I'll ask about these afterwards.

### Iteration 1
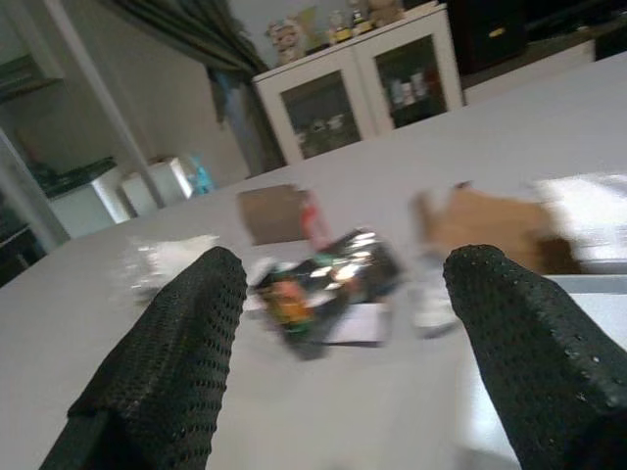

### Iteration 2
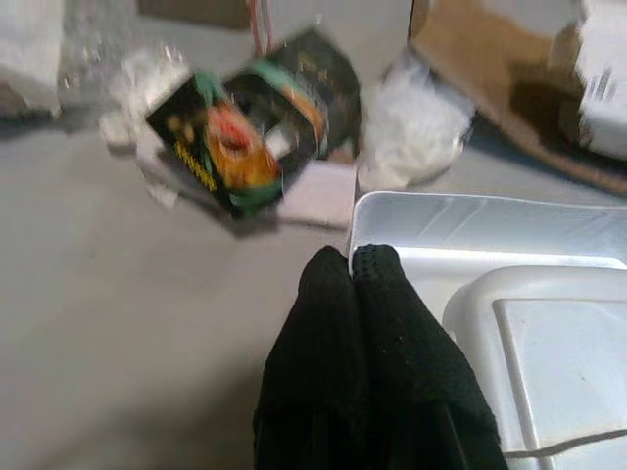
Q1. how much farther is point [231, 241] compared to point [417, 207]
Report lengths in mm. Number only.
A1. 59

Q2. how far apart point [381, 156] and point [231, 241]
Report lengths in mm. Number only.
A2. 79

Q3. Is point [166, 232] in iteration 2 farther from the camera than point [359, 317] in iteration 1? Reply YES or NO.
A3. NO.

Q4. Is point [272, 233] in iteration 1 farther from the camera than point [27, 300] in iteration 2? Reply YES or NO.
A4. YES.

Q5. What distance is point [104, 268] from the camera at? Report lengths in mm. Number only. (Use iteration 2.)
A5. 172

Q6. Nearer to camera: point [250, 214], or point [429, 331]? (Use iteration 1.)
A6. point [429, 331]

